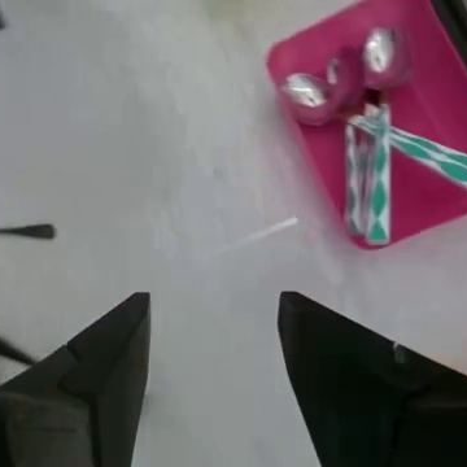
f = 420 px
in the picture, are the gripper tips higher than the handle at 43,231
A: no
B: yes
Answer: A
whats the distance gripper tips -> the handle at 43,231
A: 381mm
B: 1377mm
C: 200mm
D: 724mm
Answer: A
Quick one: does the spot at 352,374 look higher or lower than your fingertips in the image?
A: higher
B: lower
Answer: B
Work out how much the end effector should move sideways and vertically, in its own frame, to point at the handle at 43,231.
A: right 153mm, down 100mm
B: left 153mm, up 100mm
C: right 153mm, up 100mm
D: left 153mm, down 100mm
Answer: D
